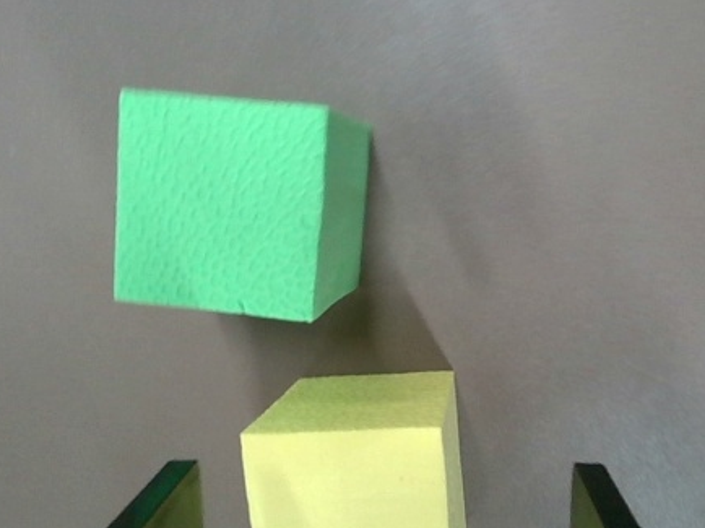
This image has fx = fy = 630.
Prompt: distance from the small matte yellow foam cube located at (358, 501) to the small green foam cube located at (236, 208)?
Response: 91 millimetres.

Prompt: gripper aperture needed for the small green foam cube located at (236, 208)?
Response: 81 millimetres.

